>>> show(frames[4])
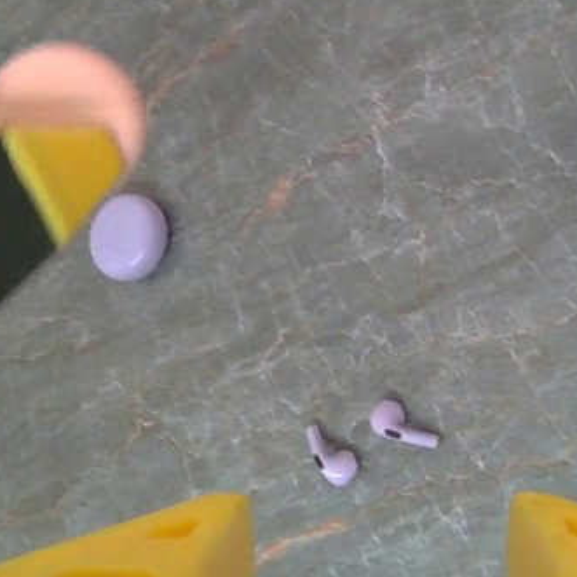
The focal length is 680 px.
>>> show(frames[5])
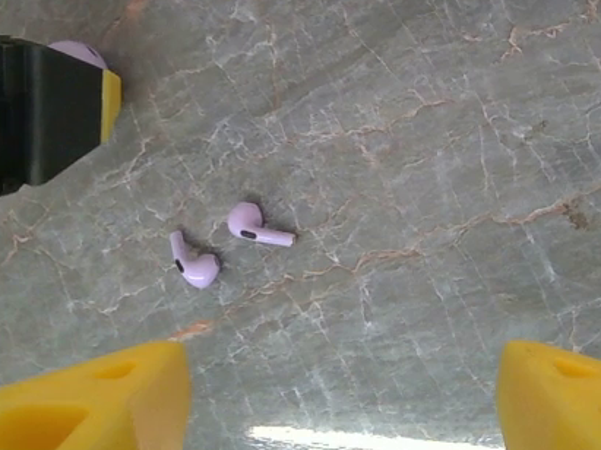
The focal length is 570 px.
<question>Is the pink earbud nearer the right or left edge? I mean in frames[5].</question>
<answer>left</answer>
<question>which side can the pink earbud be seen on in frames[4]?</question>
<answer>right</answer>
